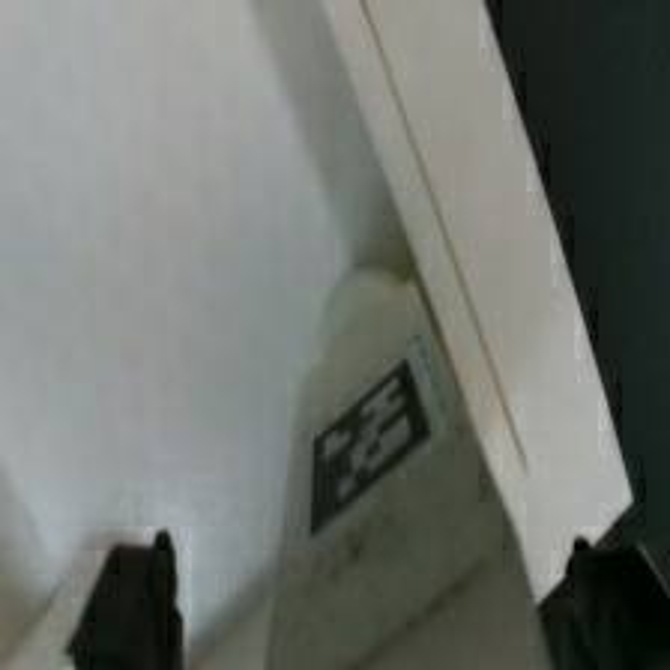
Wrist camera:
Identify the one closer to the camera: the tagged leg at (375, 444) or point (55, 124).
the tagged leg at (375, 444)
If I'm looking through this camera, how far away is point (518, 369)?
11.2cm
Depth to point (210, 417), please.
13.9cm
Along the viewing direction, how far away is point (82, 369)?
13.6cm
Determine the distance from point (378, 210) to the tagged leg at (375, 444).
6.1cm
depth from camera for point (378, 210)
13.0cm
